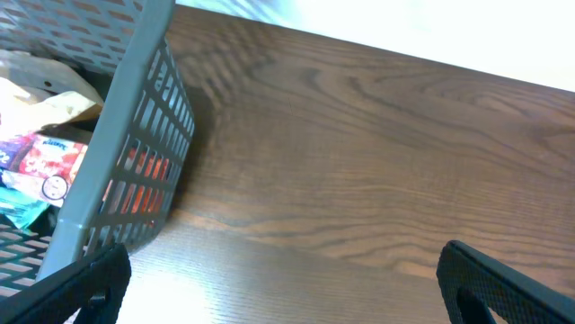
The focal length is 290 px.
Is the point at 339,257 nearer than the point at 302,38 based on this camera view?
Yes

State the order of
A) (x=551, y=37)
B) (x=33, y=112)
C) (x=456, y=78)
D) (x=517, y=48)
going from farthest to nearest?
1. (x=456, y=78)
2. (x=517, y=48)
3. (x=551, y=37)
4. (x=33, y=112)

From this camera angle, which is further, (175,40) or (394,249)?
(175,40)

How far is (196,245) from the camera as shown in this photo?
42.4 centimetres

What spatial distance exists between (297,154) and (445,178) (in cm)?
23.4

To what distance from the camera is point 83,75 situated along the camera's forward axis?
431mm

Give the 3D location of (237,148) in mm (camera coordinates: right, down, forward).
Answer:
(-73, -20, 454)

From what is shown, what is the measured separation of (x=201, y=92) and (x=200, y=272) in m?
0.275

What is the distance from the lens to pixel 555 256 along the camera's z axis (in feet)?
1.429

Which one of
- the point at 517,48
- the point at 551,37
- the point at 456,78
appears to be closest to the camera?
the point at 551,37

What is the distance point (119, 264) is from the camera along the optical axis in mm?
89

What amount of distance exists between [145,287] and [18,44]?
38.1 centimetres

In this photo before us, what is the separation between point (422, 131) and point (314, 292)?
30.0 cm

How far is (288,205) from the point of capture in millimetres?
439

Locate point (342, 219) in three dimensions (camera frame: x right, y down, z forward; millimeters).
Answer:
(87, 88, 437)

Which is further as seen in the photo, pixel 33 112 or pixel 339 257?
pixel 339 257

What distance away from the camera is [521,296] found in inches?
2.39

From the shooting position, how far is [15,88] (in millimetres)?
310

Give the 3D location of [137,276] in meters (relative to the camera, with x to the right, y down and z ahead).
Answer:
(-0.211, 0.166, 0.414)

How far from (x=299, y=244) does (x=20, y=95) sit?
381 millimetres

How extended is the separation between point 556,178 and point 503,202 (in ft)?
0.323

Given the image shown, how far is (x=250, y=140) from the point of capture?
456 millimetres

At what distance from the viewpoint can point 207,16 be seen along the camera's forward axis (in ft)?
1.629
